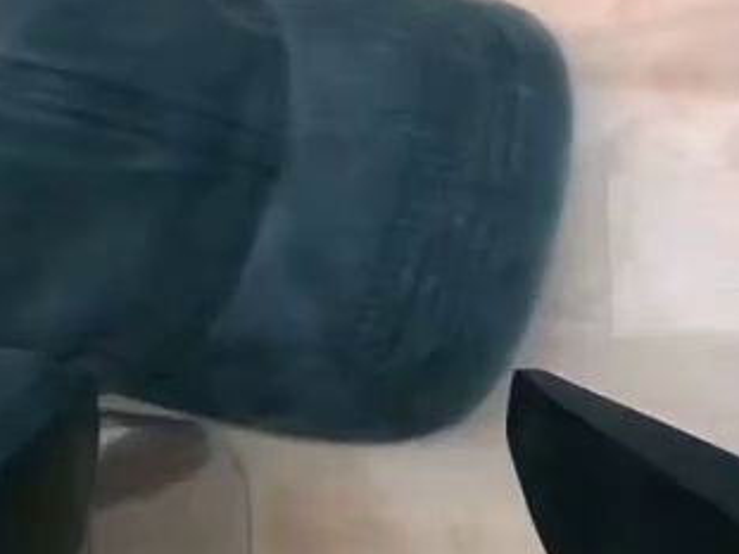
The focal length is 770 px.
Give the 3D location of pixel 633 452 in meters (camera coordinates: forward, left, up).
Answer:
(0.083, -0.026, -0.018)

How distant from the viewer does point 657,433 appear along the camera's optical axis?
0.291ft

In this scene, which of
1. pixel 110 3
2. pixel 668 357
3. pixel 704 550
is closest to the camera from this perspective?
pixel 704 550

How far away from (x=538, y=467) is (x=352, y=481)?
0.496ft

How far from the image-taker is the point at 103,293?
0.203 metres

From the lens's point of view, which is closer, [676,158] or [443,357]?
[443,357]

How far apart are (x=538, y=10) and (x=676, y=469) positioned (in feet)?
0.655

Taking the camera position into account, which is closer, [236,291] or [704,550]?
[704,550]

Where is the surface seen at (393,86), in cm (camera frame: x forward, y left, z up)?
(21.7, -0.6, 5.3)

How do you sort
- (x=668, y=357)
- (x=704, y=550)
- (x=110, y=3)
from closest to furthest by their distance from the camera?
(x=704, y=550) → (x=110, y=3) → (x=668, y=357)

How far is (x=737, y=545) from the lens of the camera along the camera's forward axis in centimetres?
7.0

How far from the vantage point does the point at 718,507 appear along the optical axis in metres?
0.073

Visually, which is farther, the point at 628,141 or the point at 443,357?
the point at 628,141

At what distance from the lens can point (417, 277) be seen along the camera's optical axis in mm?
208

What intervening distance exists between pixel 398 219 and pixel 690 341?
0.087m

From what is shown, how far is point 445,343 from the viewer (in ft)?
0.686

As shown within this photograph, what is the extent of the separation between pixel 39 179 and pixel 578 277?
15.6 cm

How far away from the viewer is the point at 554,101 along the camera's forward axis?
213mm

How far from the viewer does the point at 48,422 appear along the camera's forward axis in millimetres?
80

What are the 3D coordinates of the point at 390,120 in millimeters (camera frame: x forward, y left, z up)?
(214, -5, 43)

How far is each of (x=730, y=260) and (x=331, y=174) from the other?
0.363ft

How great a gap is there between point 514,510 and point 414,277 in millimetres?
78

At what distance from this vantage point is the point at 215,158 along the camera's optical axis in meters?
0.207
